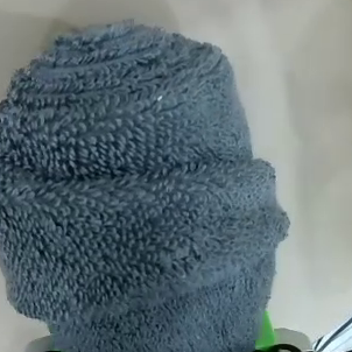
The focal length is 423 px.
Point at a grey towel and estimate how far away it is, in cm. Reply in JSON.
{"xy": [126, 207], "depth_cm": 8.2}
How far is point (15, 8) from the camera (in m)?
0.113
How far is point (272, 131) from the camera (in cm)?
16.7
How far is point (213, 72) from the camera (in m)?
0.090
